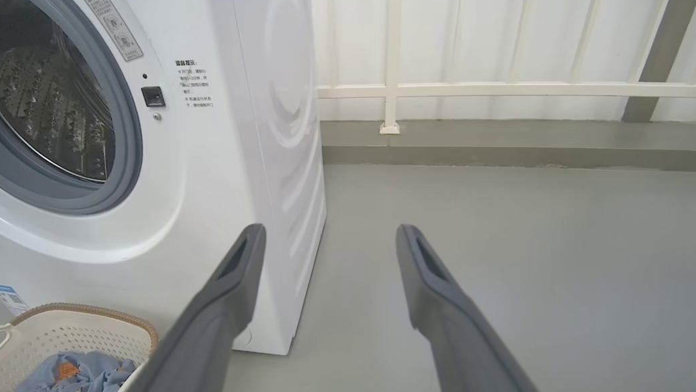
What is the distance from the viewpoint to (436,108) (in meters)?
1.296

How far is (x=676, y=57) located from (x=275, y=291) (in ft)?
4.654

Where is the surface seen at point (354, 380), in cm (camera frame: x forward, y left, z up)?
(55.1, -0.9, -29.3)

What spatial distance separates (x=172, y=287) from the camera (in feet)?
1.596

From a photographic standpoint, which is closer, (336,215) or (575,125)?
(336,215)

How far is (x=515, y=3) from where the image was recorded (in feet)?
3.303

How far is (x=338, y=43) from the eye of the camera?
1.119 metres

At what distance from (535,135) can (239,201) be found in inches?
43.41

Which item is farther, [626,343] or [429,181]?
[429,181]

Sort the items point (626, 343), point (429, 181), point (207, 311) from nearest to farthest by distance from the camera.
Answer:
1. point (207, 311)
2. point (626, 343)
3. point (429, 181)

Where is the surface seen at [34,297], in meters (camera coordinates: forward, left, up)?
(0.550, 0.560, -0.183)

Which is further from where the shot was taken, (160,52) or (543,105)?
(543,105)

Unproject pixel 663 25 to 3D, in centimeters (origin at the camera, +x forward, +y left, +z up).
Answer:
(101.6, -95.1, 51.0)

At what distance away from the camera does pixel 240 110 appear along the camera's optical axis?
0.341 meters

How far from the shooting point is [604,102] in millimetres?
1234

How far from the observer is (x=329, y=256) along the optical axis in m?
0.794

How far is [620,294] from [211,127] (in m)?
0.787

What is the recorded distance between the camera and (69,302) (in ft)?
1.781

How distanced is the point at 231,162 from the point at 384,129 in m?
0.922

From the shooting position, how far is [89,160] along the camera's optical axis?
1.759 ft

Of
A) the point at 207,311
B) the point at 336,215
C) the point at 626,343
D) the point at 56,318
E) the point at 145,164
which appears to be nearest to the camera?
the point at 207,311

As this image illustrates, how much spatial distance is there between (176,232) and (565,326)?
26.03 inches

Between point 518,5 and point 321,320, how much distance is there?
3.430 feet
